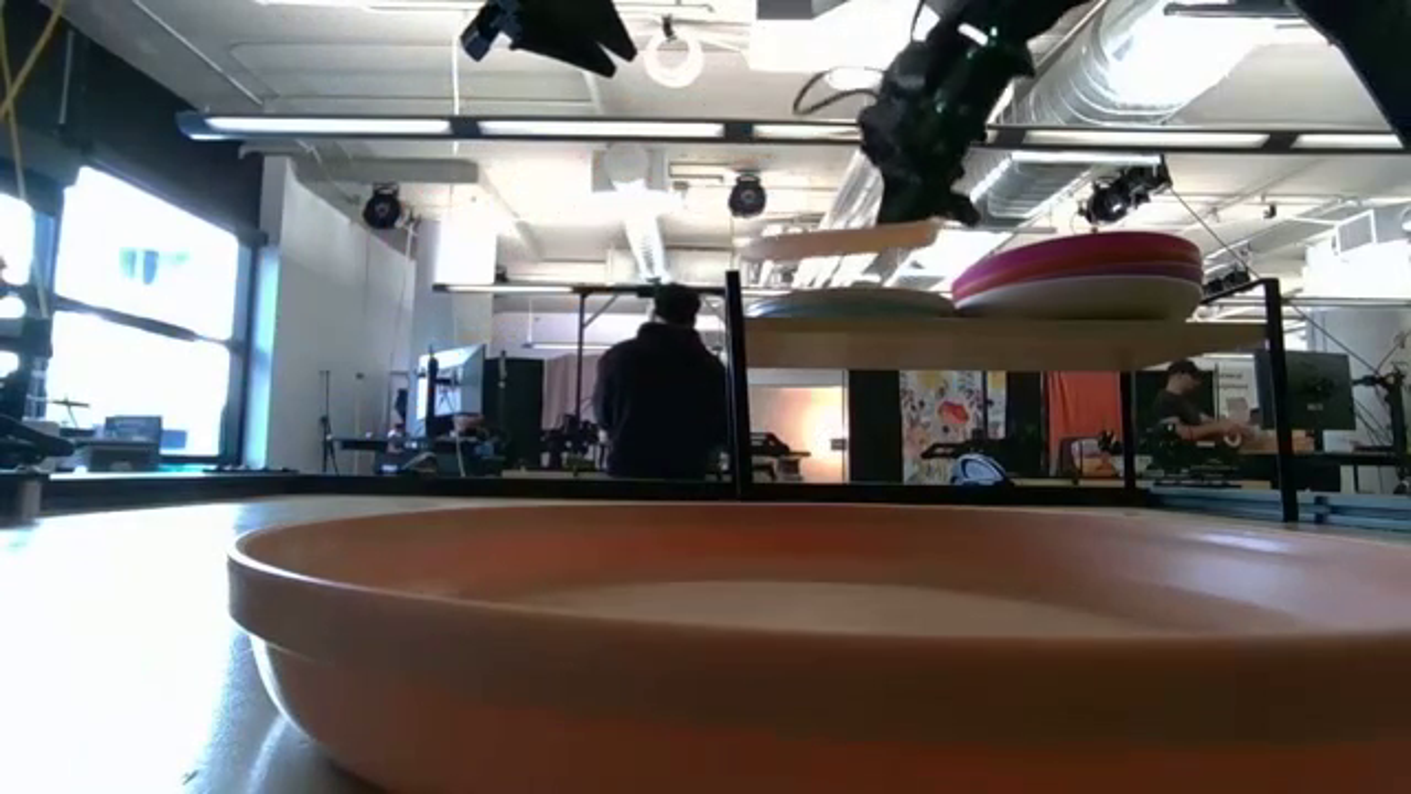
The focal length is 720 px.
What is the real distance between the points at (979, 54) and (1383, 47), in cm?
30.5
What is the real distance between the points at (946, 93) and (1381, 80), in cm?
32.1
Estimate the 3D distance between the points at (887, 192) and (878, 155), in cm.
7.2
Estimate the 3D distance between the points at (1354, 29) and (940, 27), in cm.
33.0
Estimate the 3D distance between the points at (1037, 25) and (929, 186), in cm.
17.6
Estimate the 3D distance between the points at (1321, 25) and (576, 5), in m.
0.487
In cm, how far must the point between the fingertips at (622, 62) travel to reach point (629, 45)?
1.9
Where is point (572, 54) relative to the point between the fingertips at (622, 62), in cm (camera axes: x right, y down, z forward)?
-3.7, -0.1, -1.2
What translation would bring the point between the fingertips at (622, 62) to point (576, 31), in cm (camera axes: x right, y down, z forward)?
-3.5, -2.0, -0.8
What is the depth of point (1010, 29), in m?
0.677
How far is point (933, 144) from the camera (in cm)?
68.0
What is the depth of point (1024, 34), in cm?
68.4
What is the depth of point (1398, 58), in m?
0.433
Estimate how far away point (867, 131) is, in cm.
68.0
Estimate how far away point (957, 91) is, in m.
0.679
